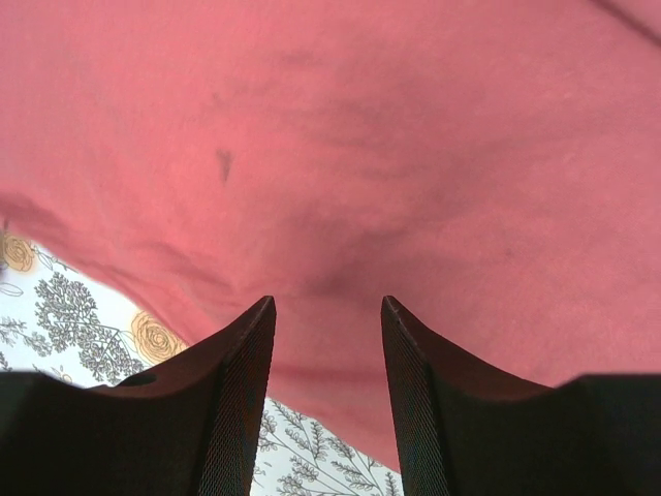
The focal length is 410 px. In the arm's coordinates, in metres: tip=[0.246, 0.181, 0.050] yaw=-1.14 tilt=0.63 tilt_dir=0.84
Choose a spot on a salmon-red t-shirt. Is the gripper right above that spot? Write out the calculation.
Salmon-red t-shirt: pixel (452, 157)
Spot straight below the gripper: (351, 270)
Gap right in the image ≈ 0.040 m
Gap up in the image ≈ 0.051 m
Image right, in the arm's axes = (cos(yaw), sin(yaw)) = (cos(-1.14), sin(-1.14)) = (0.418, -0.909)
Image up, in the arm's axes = (-sin(yaw), cos(yaw)) = (0.909, 0.418)
Move = gap right × image right + gap up × image up = 0.040 × (0.418, -0.909) + 0.051 × (0.909, 0.418) = (0.063, -0.015) m
Goal = tip + move = (0.246, 0.181) + (0.063, -0.015) = (0.309, 0.166) m
Length of the move = √(0.063² + (-0.015)²) = 0.065 m
Lined up (within 0.02 m)? 0.065 ≥ 0.02, so no
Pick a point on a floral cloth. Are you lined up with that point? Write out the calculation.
Floral cloth: pixel (67, 328)
Spot straight below the gripper: (351, 270)
Gap right in the image ≈ -0.180 m
Gap up in the image ≈ -0.056 m
Image right, in the arm's axes = (cos(yaw), sin(yaw)) = (cos(-1.14), sin(-1.14)) = (0.418, -0.909)
Image up, in the arm's axes = (-sin(yaw), cos(yaw)) = (0.909, 0.418)
Move = gap right × image right + gap up × image up = -0.180 × (0.418, -0.909) + (-0.056) × (0.909, 0.418) = (-0.126, 0.140) m
Goal = tip + move = (0.246, 0.181) + (-0.126, 0.140) = (0.120, 0.321) m
Length of the move = √((-0.126)² + 0.140²) = 0.188 m
Lined up (within 0.02 m)? 0.188 ≥ 0.02, so no
